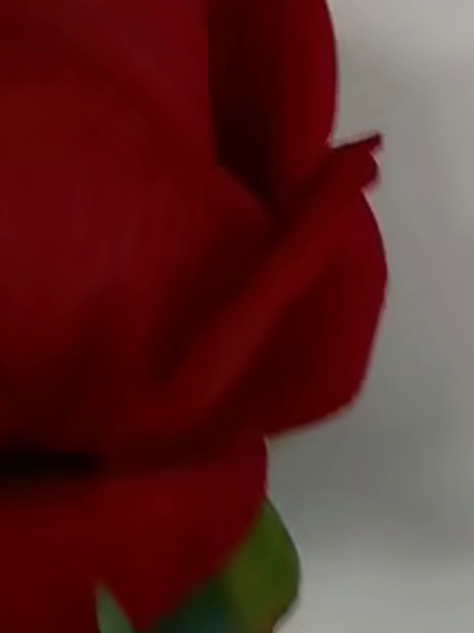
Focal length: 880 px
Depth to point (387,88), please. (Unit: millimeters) Somewhere near 127 millimeters.
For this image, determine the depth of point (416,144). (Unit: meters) Depth: 0.127 meters.
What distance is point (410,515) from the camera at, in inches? About 5.3 inches from the camera.
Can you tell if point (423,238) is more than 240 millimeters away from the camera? no
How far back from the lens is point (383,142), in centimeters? I'd say 12.8 centimeters.
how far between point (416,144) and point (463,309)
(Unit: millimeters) ~26 millimeters
